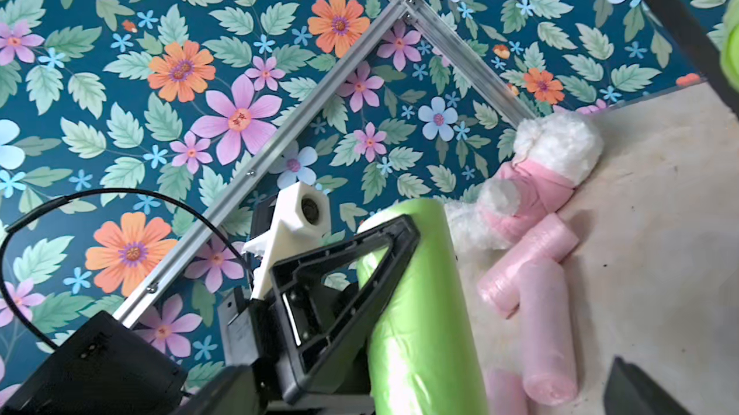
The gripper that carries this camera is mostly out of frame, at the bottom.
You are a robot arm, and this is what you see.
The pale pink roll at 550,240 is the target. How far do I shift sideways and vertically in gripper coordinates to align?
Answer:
15.7 centimetres to the right, 20.4 centimetres down.
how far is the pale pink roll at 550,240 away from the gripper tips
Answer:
41.6 centimetres.
